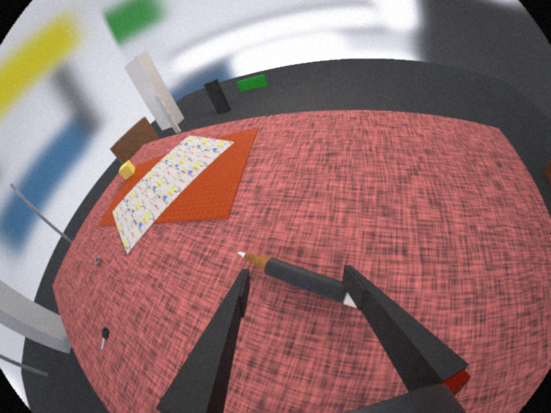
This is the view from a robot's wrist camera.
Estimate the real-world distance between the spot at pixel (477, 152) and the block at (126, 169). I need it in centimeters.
81.6 centimetres
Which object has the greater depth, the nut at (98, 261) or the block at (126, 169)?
the block
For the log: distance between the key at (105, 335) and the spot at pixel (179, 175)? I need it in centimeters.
32.9 centimetres
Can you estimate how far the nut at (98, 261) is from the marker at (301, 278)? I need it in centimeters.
39.5 centimetres
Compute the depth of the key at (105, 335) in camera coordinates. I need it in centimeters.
17.5 centimetres
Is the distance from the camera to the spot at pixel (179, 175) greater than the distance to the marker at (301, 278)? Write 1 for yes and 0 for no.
1
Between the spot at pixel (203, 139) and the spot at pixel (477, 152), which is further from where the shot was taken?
the spot at pixel (203, 139)
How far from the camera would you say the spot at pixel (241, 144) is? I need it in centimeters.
36.6 centimetres
